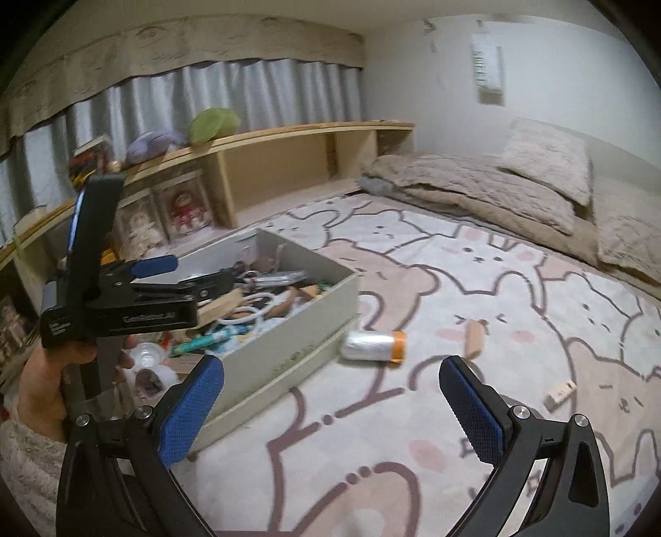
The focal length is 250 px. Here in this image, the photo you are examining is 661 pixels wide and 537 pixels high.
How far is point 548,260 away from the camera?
482mm

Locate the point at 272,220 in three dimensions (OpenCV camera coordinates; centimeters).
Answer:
(-19.1, -20.1, 77.7)

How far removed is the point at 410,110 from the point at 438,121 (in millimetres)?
179

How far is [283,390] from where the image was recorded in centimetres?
29.9

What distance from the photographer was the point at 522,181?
646 millimetres

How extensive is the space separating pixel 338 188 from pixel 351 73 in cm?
80.0

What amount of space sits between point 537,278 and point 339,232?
21.17 inches

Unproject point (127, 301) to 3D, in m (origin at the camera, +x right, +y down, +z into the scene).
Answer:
(-0.126, 0.011, 0.119)

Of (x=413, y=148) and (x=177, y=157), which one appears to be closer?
(x=177, y=157)

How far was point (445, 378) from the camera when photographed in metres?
0.102

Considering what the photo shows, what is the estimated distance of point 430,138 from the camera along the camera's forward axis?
1.102 meters

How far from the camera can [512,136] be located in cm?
67.7

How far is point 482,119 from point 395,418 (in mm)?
1255

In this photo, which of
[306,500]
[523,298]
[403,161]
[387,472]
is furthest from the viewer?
[403,161]

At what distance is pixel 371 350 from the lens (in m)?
0.326

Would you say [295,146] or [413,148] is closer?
[295,146]

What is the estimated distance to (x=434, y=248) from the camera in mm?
605

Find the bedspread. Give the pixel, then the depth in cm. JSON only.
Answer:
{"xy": [372, 455], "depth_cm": 22.4}
